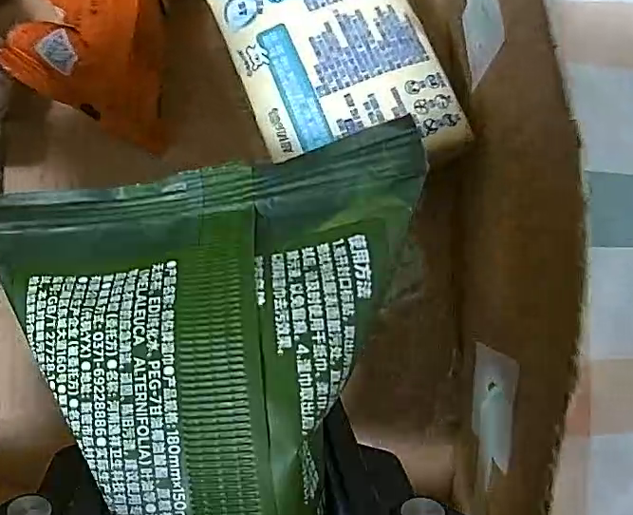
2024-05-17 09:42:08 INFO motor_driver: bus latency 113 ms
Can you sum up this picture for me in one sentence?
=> A green packet with white printed text is at the gripper in front of a cardboard box, with an orange package and a cream pack with blue printing behind it.
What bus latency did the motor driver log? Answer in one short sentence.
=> The logged bus latency was 113 ms.
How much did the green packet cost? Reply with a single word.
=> Unknown
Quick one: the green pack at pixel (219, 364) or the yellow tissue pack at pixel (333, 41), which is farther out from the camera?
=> the yellow tissue pack
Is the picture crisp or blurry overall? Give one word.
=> Blurry
